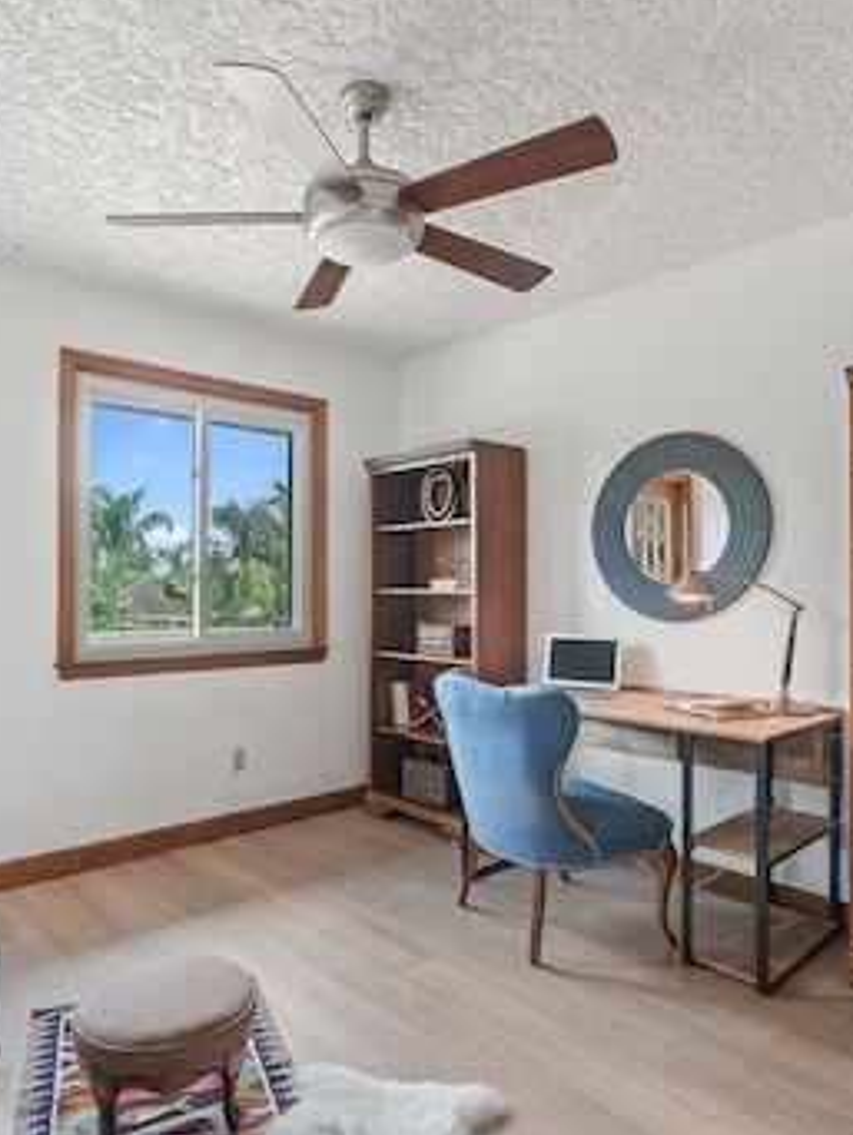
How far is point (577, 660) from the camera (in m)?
3.541
